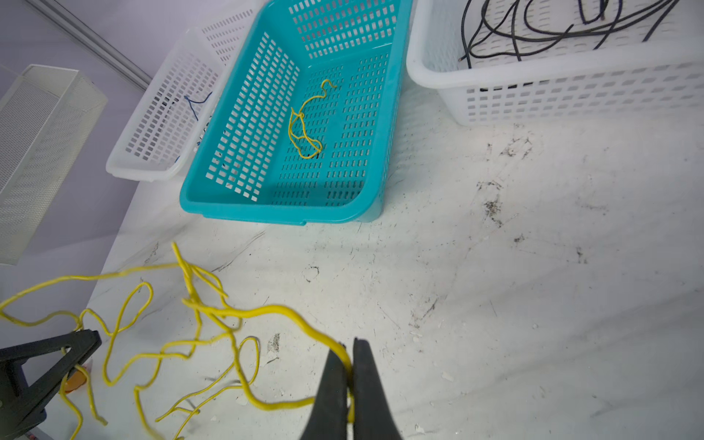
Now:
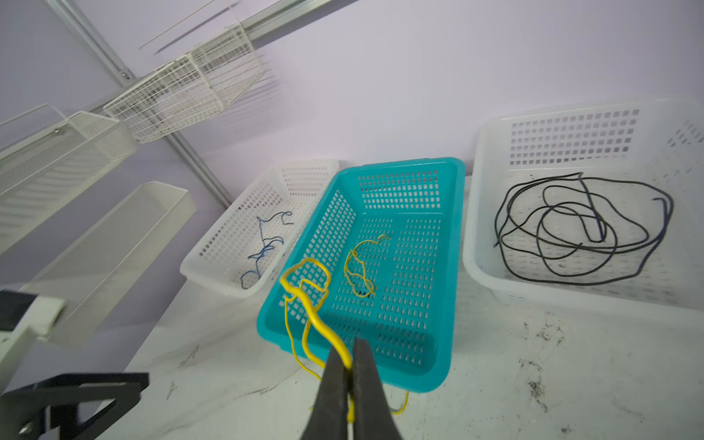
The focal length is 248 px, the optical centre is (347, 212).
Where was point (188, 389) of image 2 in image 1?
[155, 280]
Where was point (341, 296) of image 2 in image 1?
[289, 163]
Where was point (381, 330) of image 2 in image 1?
[330, 188]
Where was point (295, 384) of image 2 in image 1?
[249, 255]
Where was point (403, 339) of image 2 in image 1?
[354, 191]
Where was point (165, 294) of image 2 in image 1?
[120, 205]
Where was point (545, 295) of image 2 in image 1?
[506, 74]
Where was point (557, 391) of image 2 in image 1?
[515, 205]
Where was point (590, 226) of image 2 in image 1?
[588, 4]
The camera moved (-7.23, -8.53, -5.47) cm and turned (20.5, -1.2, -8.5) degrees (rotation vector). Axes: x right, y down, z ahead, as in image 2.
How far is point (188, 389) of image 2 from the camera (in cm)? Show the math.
Same point in image 1: (155, 280)
Lens distortion: small, but non-square pixels can throw off triangulation
Depth ≈ 44.4 cm
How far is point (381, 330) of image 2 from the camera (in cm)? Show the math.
Same point in image 1: (330, 188)
Lens distortion: small, but non-square pixels can throw off triangulation
Depth ≈ 38.5 cm
